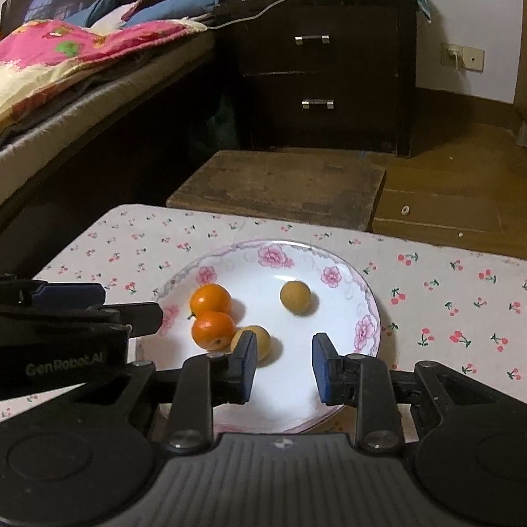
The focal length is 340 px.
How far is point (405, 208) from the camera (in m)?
0.777
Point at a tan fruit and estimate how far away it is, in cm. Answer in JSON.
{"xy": [296, 295], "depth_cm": 27.0}
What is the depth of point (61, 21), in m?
0.619
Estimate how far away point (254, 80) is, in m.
0.881
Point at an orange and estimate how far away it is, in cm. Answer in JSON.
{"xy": [213, 328], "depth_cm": 24.5}
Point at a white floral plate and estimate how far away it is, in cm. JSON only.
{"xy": [253, 269], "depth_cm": 30.8}
